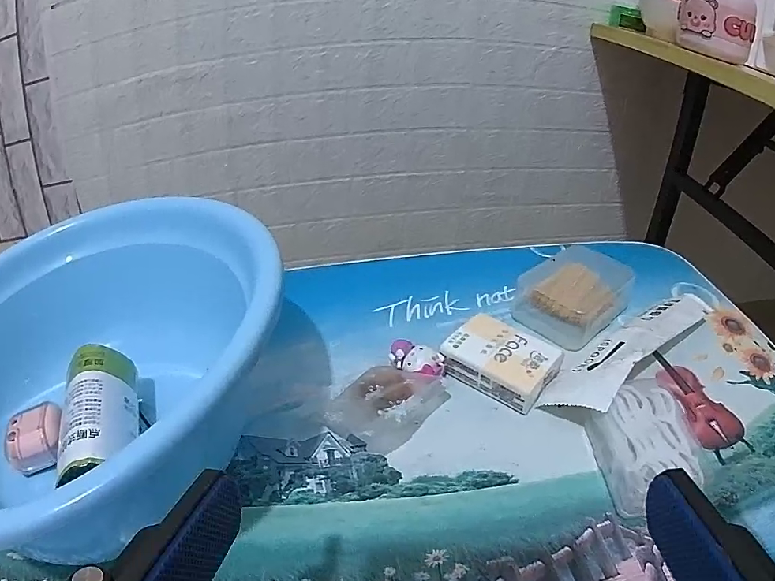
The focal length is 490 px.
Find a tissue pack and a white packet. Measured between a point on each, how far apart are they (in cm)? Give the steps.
Tissue pack: at (500, 359), depth ≈ 28.2 cm
White packet: at (624, 351), depth ≈ 27.7 cm
Gap across the image ≈ 7.6 cm
Depth gap = 28.2 − 27.7 = 0.5 cm
Total distance = √(gap across the image² + depth gap²) = √(7.6² + 0.5²) = 7.6 cm
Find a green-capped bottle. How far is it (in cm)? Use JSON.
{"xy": [97, 414], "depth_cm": 19.5}
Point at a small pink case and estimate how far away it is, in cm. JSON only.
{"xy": [31, 437], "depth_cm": 19.8}
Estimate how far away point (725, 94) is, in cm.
68.0
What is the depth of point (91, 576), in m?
0.059
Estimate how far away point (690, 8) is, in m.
0.448
